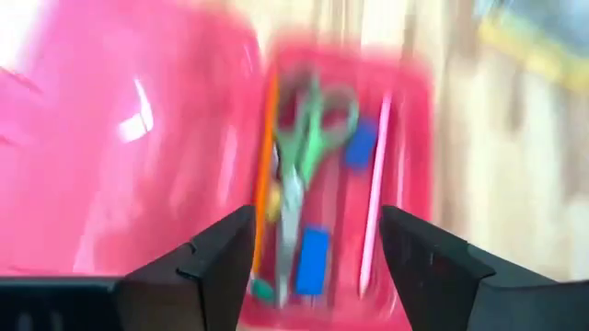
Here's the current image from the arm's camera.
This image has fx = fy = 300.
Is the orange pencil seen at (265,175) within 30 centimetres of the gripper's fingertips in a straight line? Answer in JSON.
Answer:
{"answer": true}
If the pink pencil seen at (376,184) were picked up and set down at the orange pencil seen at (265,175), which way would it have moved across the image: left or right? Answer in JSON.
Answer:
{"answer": "left"}
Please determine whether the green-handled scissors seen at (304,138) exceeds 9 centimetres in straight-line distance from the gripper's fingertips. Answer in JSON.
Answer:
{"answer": true}
